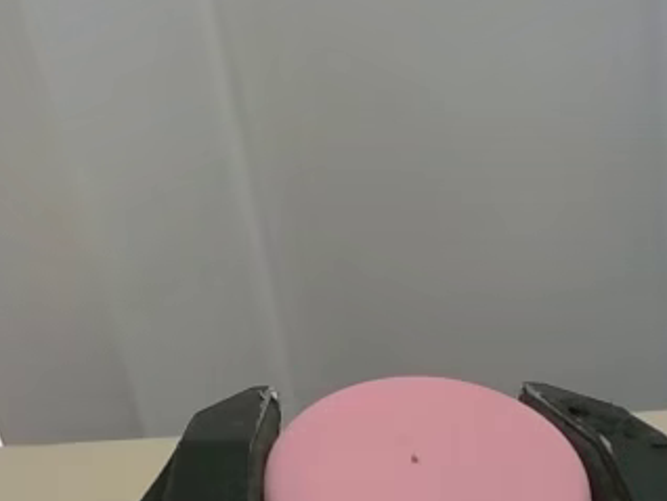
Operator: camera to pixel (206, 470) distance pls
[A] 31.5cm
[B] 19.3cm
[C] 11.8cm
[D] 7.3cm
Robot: D
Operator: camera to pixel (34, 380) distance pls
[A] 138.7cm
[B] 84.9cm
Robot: B
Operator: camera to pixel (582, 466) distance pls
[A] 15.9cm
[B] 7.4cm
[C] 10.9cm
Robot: B
